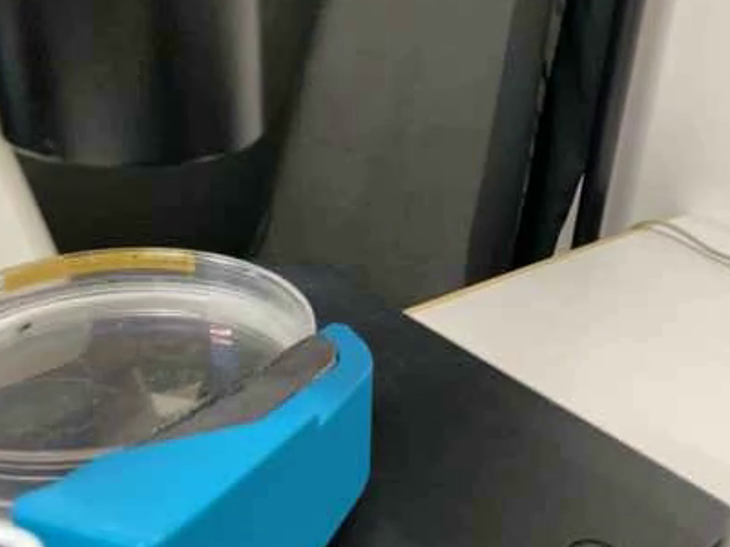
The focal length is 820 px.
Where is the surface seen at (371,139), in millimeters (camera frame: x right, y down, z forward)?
(6, -117, 719)

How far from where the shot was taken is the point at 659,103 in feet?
2.172

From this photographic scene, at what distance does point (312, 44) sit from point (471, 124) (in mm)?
171

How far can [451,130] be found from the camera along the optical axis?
0.742 meters

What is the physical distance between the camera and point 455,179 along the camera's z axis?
0.772m

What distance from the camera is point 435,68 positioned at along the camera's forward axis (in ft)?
2.305

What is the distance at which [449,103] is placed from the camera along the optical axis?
0.726 metres

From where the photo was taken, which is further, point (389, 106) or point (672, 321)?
point (389, 106)

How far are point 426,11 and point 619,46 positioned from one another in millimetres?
162

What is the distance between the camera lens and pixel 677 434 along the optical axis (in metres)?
0.458

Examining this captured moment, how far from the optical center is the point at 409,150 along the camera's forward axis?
73.7 centimetres

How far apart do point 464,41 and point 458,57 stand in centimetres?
1.5

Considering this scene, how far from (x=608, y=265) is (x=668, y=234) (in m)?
0.068

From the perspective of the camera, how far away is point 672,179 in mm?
674

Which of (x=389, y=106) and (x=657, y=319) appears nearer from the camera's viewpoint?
(x=657, y=319)

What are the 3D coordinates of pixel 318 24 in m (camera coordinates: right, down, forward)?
(-0.036, -0.196, 0.652)
